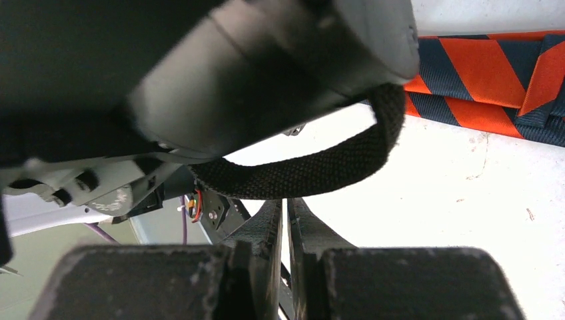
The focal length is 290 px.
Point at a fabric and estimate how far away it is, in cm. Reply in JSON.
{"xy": [487, 87], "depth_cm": 16.3}
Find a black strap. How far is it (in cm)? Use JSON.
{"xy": [316, 173], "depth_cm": 9.7}
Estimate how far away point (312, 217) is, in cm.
10.3
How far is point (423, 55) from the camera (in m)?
0.186
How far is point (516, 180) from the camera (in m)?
0.171
